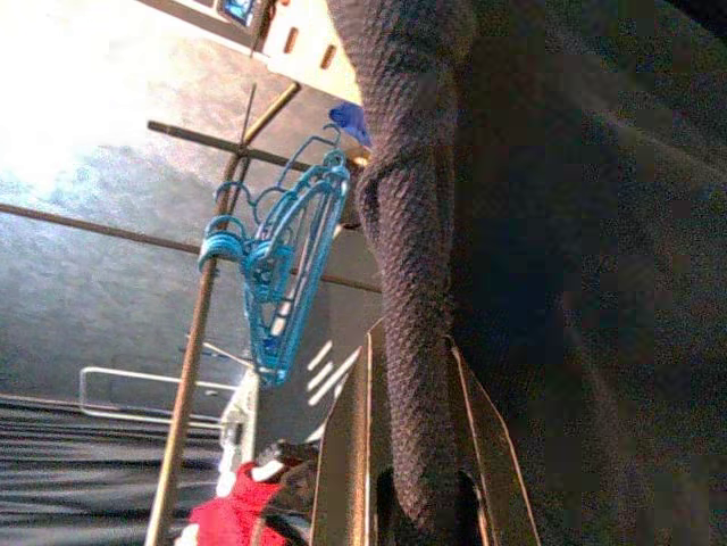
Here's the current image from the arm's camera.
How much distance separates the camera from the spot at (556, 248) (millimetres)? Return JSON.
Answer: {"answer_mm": 102}
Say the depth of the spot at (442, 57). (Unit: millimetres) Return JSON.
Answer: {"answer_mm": 63}
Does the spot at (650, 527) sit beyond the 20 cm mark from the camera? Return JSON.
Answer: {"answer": false}
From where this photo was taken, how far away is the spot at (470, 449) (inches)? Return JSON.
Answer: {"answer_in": 2.5}
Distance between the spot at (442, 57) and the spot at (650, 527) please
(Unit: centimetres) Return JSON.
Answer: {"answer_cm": 9.8}
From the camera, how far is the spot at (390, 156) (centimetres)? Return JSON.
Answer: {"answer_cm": 6.4}
